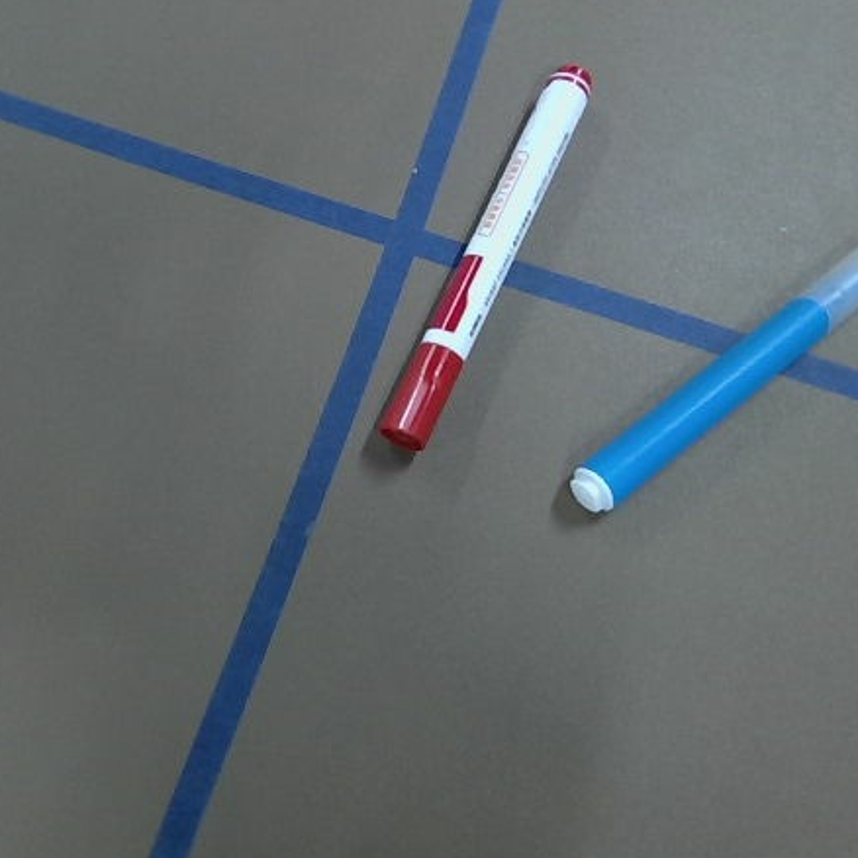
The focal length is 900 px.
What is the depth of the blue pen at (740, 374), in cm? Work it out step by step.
True size ≈ 1.5 cm
Edges: (724, 354), (755, 393)
Size in pixels = √((755 - 724)² + (393 - 354)²) = 50 px
Depth = focal length · true size / size in pixels = 900 · 1.5 / 50 = 27.0 cm
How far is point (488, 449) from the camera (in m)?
0.279
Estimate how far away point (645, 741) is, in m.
0.256
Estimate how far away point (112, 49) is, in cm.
31.7
